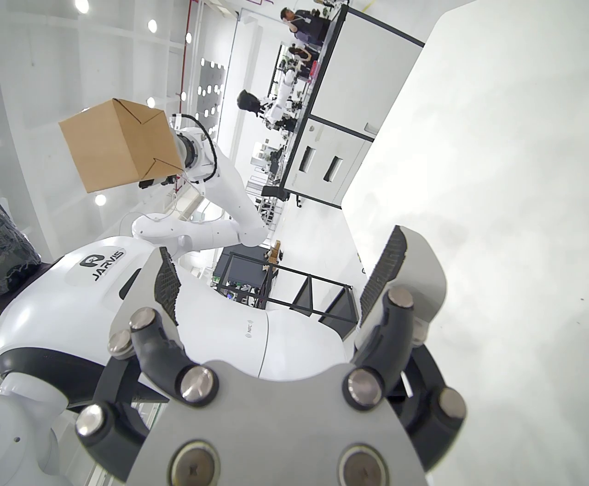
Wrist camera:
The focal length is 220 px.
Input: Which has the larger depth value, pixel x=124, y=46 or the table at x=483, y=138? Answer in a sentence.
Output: In terms of distance to the camera, between pixel x=124, y=46 and the table at x=483, y=138 the larger belongs to pixel x=124, y=46.
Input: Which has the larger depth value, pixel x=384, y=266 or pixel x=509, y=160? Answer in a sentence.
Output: In terms of distance to the camera, between pixel x=384, y=266 and pixel x=509, y=160 the larger belongs to pixel x=509, y=160.
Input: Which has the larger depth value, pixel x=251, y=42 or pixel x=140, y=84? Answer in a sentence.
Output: In terms of distance to the camera, between pixel x=251, y=42 and pixel x=140, y=84 the larger belongs to pixel x=251, y=42.
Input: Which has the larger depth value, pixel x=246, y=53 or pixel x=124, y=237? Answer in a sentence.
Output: In terms of distance to the camera, between pixel x=246, y=53 and pixel x=124, y=237 the larger belongs to pixel x=246, y=53.
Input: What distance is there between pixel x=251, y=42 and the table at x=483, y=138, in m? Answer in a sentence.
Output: The straight-line distance between pixel x=251, y=42 and the table at x=483, y=138 is 6.91 m.
